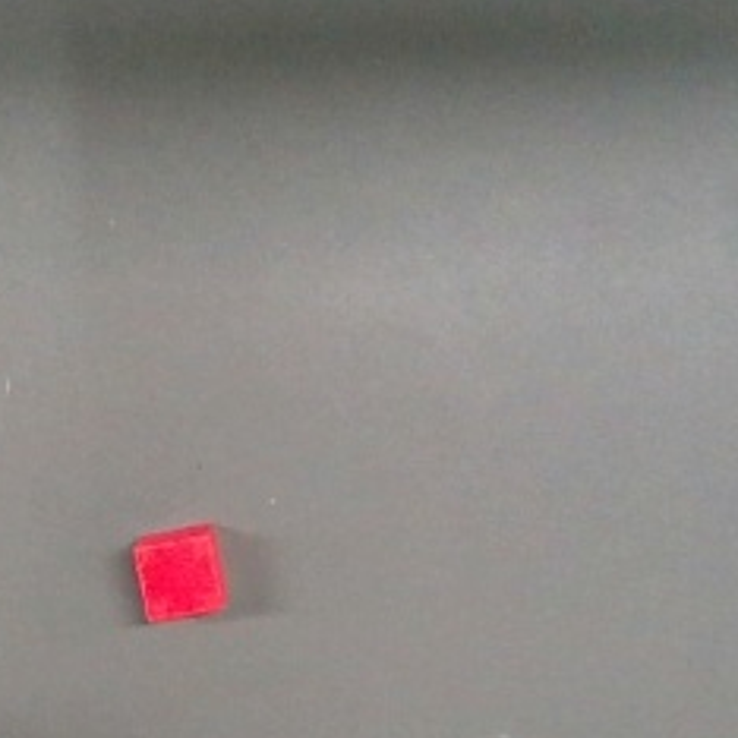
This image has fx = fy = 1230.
Does the red cube located at (184, 585) surpass 1.8 cm in width? yes
